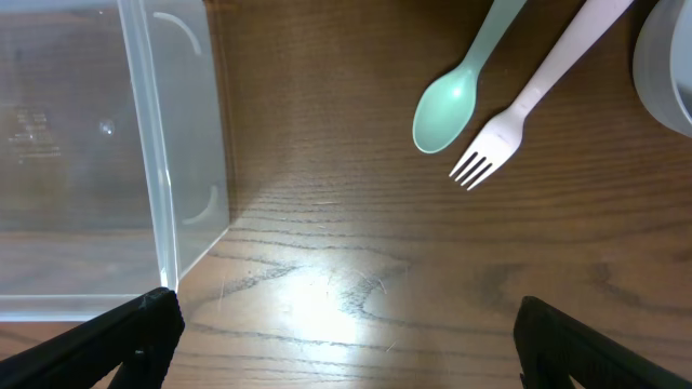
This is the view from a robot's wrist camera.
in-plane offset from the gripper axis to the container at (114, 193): Left 17 cm, then down 4 cm.
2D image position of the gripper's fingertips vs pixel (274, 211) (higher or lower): Lower.
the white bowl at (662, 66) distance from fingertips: 22 cm.
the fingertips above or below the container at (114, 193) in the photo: Below.
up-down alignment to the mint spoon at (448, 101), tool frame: Up 3 cm.
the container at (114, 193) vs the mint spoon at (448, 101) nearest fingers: The mint spoon.
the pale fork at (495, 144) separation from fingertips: 17 cm.
